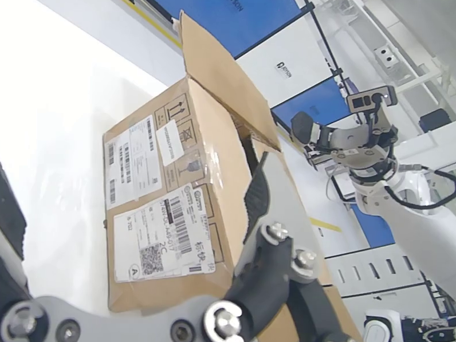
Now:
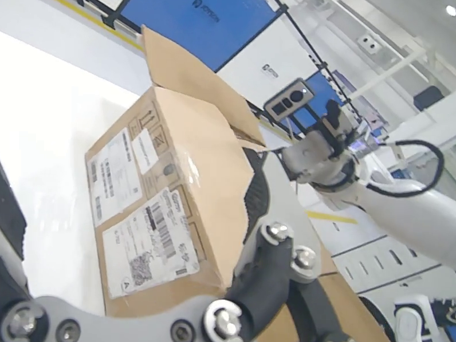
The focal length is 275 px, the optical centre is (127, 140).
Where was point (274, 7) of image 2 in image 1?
[300, 4]
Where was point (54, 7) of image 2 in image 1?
out of view
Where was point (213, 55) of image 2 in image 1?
[232, 46]
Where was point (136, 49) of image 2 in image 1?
[154, 28]
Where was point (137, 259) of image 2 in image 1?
[148, 249]
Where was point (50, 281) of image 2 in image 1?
[54, 258]
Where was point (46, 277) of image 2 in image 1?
[50, 254]
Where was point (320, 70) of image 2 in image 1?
[334, 76]
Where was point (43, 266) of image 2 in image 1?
[48, 241]
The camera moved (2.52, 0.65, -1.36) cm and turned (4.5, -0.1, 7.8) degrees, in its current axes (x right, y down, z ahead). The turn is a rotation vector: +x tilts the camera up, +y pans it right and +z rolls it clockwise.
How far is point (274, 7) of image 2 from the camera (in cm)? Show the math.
In image 1: (300, 4)
Lens distortion: too large to triangulate
Depth ≈ 271.0 cm
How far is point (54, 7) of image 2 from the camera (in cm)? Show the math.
In image 1: out of view, so can't triangulate
Depth ≈ 203.2 cm
